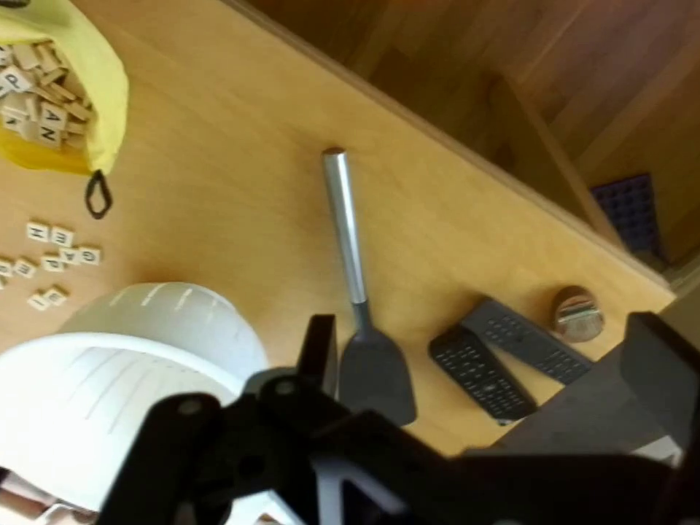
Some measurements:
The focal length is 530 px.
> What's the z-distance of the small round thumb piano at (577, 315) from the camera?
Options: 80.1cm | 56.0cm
56.0cm
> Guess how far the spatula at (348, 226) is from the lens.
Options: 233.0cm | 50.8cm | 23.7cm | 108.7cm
50.8cm
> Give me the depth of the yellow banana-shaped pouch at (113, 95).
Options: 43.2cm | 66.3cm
43.2cm
